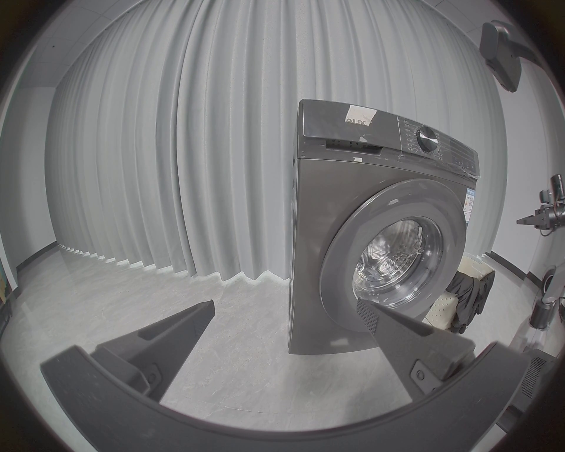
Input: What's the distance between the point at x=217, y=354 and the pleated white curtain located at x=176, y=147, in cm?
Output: 105.9 cm.
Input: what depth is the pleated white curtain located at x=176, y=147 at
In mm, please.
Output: 694 mm.
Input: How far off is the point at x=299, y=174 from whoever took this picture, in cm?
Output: 29.6 cm.
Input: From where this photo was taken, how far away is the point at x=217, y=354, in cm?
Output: 50.1 cm.
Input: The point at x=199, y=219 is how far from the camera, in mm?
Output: 874 mm.
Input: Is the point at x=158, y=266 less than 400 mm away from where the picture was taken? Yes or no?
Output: No.
